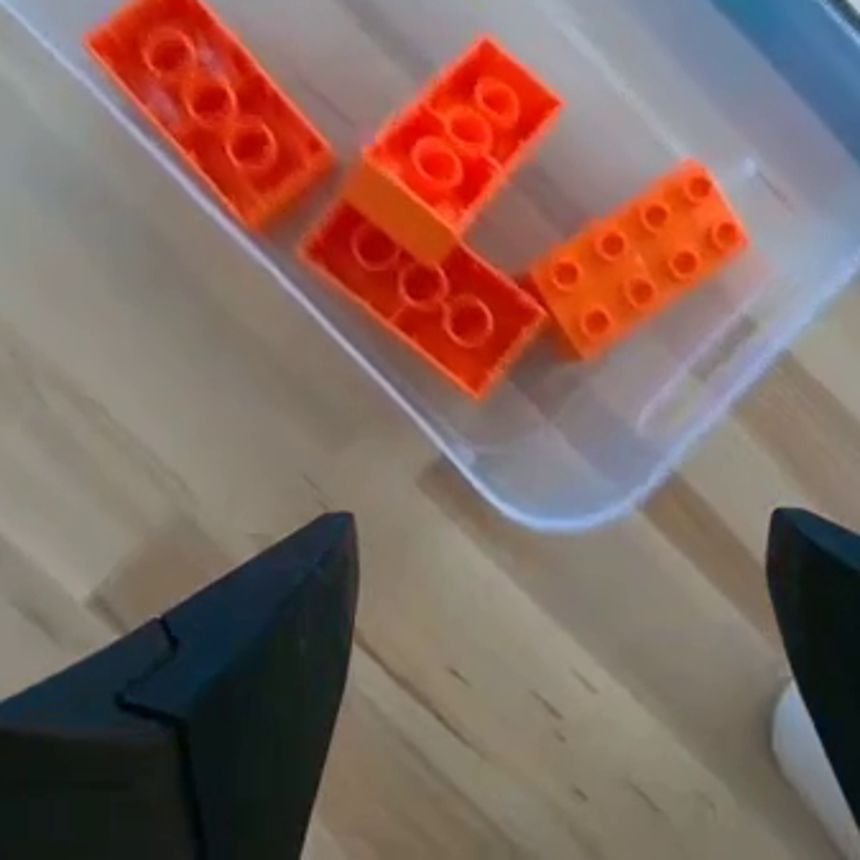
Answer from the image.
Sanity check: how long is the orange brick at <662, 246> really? Physically, the orange brick at <662, 246> is about 66 mm in length.
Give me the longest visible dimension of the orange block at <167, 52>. The longest side of the orange block at <167, 52> is approximately 67 mm.
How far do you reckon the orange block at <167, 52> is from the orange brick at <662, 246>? The segment joining the orange block at <167, 52> and the orange brick at <662, 246> has a length of 150 mm.
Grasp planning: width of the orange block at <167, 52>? The estimated width of the orange block at <167, 52> is 33 mm.
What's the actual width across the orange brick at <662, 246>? From the image, the width of the orange brick at <662, 246> is estimated at 31 mm.
